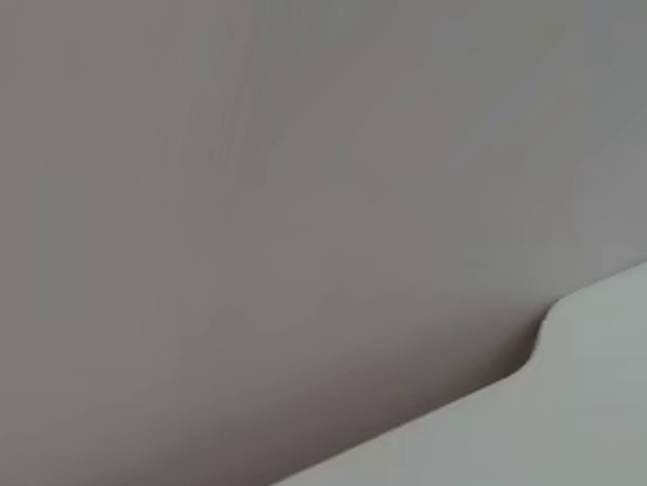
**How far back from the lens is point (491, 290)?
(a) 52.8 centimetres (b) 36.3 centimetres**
a

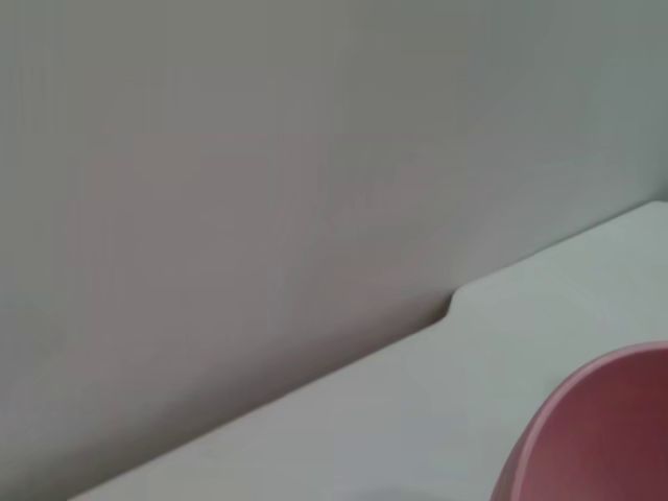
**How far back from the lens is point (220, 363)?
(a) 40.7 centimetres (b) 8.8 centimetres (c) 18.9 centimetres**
a

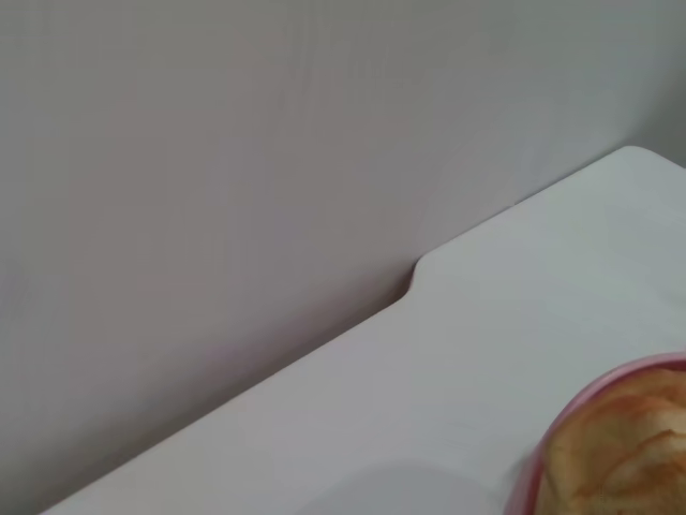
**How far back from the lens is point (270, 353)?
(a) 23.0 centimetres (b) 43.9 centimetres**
b

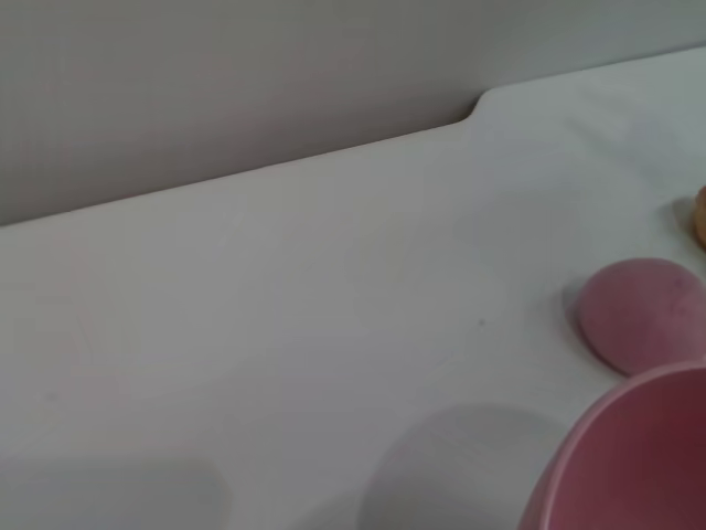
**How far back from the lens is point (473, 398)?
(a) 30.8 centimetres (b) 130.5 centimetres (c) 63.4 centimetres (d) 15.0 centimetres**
a

